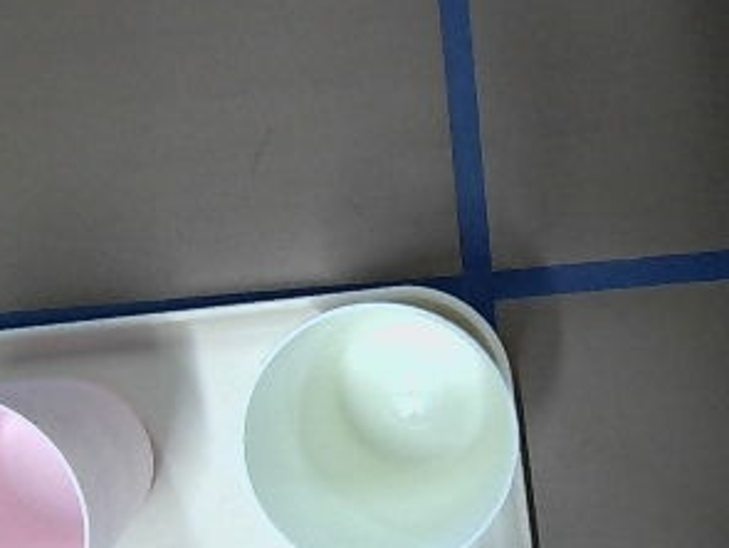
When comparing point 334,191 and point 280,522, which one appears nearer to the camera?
point 280,522

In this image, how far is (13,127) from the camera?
1.354 ft

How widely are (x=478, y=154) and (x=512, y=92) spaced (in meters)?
0.02

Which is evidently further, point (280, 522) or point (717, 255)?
point (717, 255)

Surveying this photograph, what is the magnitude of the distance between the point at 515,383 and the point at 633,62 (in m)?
0.12

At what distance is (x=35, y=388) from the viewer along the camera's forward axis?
0.38 metres

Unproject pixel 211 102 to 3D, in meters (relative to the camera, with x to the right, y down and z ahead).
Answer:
(-0.050, -0.057, 0.402)

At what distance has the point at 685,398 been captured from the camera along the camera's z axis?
384 mm

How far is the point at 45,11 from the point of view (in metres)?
0.41

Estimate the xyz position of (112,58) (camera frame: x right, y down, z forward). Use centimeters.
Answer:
(-8.3, -7.2, 40.6)

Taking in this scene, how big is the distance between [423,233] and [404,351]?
0.04m

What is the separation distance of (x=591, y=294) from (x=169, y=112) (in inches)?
6.12

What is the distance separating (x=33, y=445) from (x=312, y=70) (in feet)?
0.53

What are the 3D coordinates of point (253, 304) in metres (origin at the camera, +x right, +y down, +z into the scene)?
(-0.037, 0.011, 0.397)

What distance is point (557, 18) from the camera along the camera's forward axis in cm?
38.2

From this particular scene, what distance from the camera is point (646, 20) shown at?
377 millimetres

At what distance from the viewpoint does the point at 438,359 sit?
0.39m

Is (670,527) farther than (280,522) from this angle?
Yes

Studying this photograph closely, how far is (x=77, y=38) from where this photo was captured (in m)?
0.41

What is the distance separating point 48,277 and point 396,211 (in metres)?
0.12

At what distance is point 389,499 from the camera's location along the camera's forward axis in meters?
0.38
